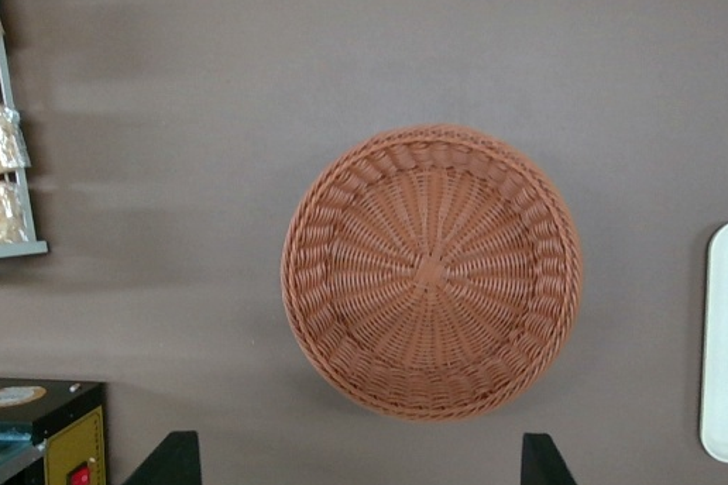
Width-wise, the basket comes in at 29.0 cm.
